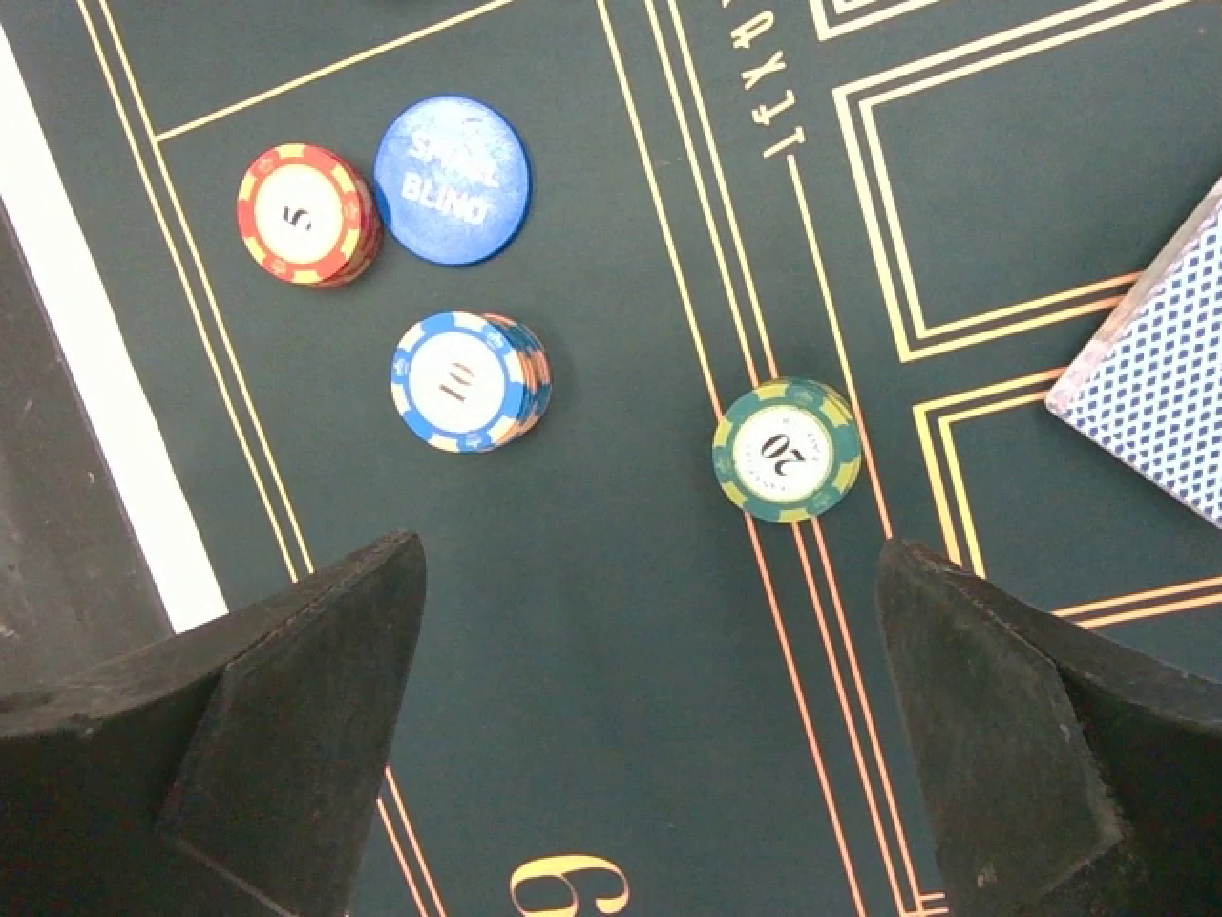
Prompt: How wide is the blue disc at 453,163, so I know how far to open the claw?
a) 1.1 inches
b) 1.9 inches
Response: b

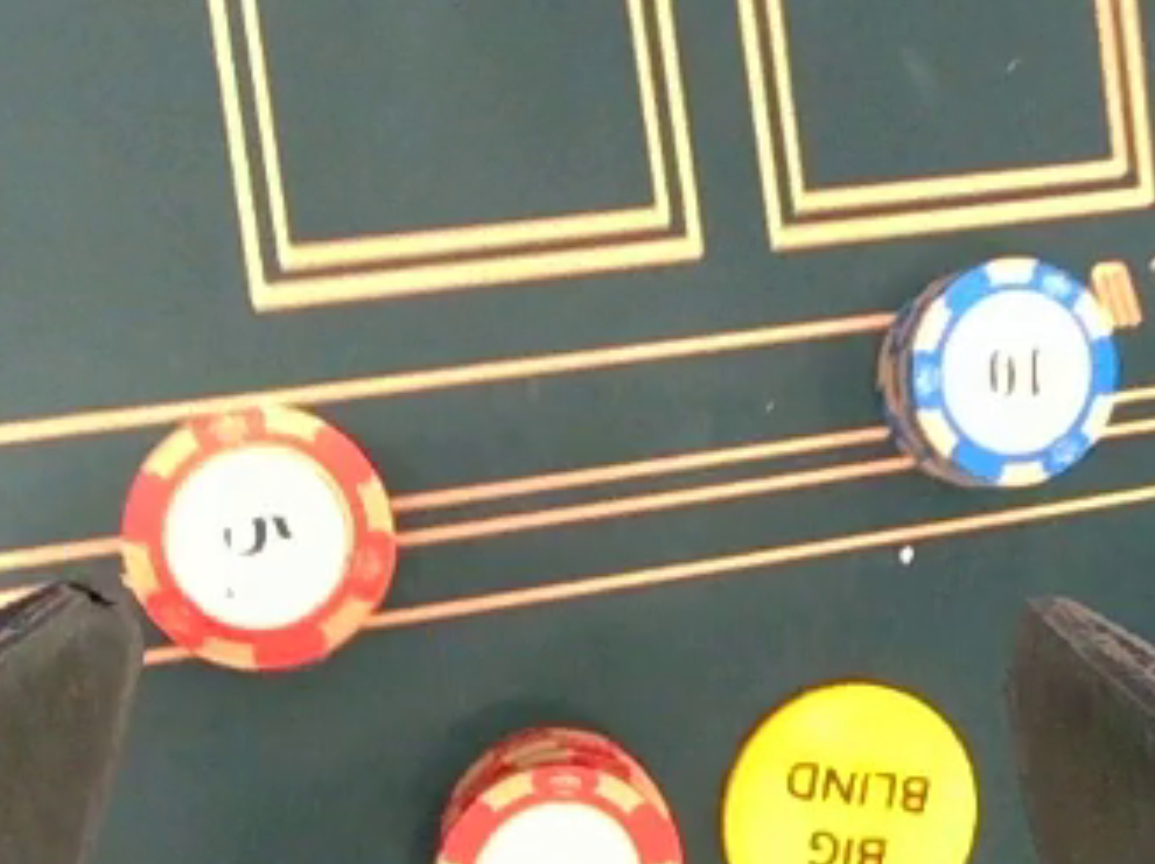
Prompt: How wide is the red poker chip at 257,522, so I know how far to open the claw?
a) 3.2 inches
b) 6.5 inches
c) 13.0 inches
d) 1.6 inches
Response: d

